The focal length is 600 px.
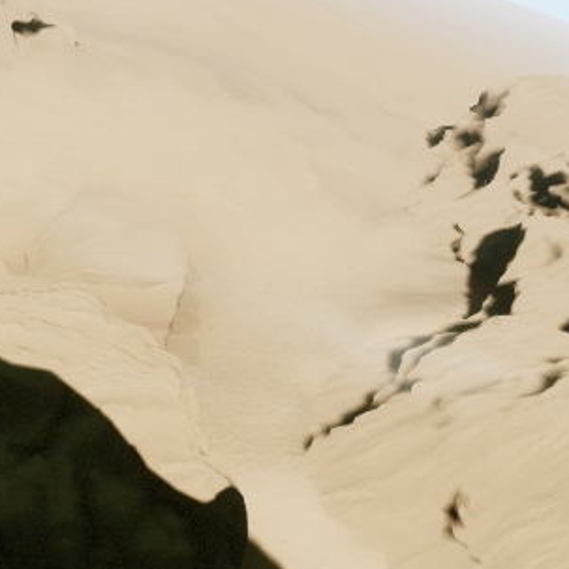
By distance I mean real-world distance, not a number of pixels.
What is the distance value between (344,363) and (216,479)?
763 inches

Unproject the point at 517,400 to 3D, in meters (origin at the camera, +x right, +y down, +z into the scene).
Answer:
(11.08, 5.42, 29.50)

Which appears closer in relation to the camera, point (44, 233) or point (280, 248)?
point (44, 233)

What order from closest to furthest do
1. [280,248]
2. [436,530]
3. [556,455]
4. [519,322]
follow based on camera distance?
1. [556,455]
2. [436,530]
3. [519,322]
4. [280,248]

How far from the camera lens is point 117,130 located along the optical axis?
1735 inches

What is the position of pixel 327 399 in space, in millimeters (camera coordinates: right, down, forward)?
(2430, 6400, 35121)

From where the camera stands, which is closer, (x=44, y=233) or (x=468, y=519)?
(x=468, y=519)

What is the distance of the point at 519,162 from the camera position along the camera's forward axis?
62.5 m

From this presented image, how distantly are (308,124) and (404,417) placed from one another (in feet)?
137

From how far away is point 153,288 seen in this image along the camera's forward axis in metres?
32.4

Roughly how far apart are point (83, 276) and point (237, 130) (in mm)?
26645

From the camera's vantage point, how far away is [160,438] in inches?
711

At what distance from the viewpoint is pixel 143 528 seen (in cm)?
1639

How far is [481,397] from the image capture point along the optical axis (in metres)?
30.3

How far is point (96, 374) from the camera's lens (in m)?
17.7

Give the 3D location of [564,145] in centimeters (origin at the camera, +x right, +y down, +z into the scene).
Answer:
(3136, -1585, 6710)

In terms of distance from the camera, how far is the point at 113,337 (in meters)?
19.6

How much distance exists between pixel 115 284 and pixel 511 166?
46.6 meters

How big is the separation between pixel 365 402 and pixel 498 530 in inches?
389

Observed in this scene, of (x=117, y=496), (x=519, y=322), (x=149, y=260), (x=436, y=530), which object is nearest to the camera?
(x=117, y=496)

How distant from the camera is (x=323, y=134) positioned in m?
65.6

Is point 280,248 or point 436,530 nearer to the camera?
point 436,530

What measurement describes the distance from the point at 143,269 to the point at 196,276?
6.78m
